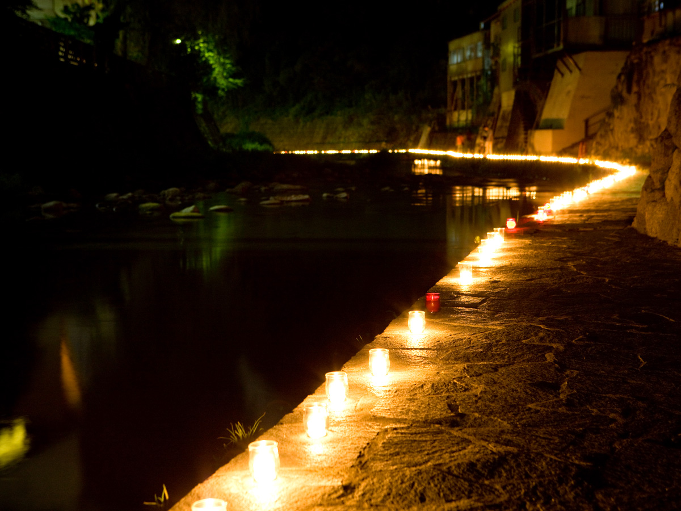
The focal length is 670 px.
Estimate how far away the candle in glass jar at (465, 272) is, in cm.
710.5
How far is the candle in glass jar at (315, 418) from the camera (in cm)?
321.5
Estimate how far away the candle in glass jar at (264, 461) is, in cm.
276.6
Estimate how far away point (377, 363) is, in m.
4.039
